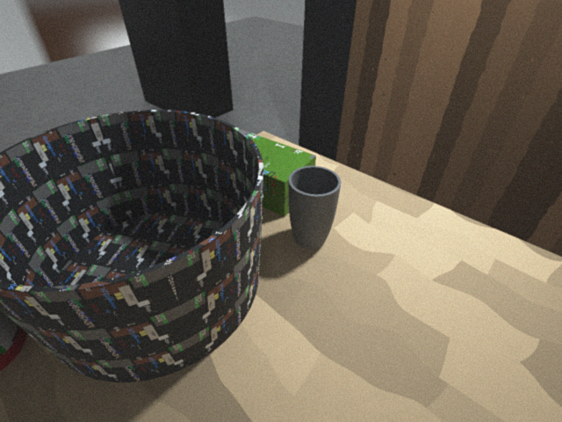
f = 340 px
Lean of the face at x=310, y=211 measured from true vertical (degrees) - 1°
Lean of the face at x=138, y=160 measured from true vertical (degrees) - 4°
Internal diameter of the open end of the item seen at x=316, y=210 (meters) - 0.05 meters
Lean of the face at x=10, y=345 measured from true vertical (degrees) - 1°
